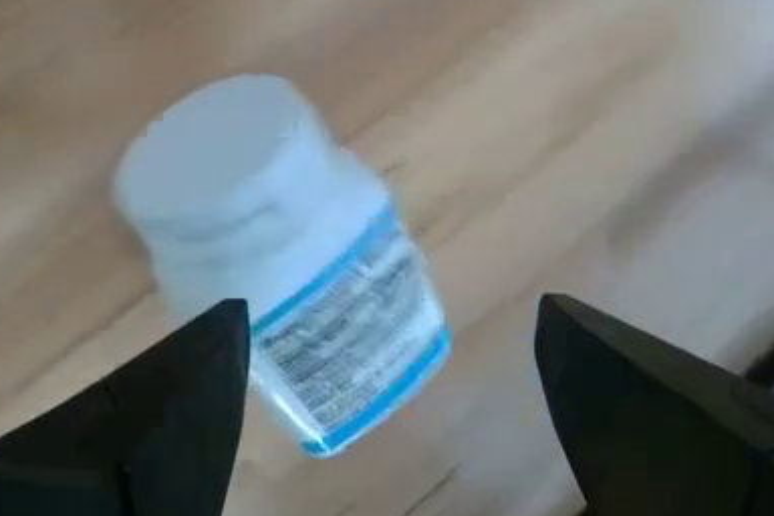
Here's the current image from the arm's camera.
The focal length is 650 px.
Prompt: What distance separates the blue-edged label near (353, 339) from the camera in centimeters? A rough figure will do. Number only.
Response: 14

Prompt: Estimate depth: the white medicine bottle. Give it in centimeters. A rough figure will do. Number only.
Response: 12

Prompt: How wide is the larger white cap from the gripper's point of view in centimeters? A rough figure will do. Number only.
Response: 4

